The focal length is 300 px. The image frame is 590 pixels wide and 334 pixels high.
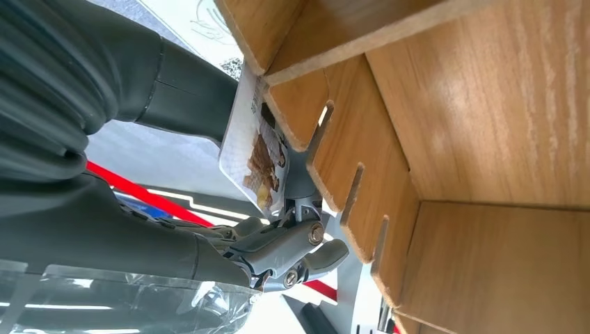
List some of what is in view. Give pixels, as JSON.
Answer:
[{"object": "card", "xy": [252, 138]}]

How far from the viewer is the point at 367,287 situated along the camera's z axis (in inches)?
47.93

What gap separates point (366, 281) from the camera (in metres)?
1.223
